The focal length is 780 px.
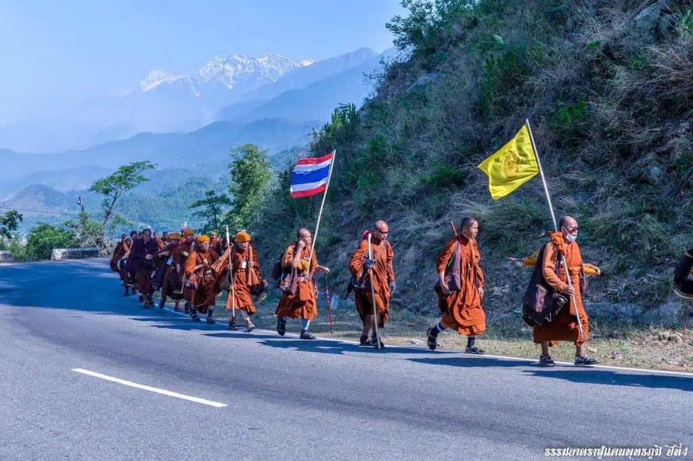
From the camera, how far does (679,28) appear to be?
1645 cm

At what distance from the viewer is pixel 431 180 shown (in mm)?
20234

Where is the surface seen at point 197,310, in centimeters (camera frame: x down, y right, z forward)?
(177, -331, 1723)

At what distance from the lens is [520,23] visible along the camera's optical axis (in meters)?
23.4

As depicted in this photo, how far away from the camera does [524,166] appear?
10.9m

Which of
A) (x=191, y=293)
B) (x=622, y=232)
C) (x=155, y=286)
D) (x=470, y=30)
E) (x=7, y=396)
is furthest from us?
(x=470, y=30)

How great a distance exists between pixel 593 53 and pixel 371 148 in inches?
303

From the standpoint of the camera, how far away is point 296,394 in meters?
8.25

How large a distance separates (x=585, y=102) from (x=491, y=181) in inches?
313

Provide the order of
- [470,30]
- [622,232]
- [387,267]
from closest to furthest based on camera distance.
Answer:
[387,267] < [622,232] < [470,30]

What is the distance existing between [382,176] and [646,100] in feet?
28.5

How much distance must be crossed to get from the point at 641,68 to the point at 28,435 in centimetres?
1452

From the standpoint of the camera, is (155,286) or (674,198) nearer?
(674,198)

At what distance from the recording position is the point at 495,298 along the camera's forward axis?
15.0 meters

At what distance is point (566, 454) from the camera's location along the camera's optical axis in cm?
577

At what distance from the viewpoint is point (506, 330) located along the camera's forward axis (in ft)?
43.8

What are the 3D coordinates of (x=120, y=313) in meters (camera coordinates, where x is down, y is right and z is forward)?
(1.98, -5.36, 18.48)

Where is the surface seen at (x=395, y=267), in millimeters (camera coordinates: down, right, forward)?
(891, 1175, 18625)

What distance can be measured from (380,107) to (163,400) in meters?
21.2

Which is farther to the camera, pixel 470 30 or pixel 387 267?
pixel 470 30

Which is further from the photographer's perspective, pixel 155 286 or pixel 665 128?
pixel 155 286

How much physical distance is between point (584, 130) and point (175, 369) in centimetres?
1122

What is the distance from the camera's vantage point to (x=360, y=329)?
14797 mm
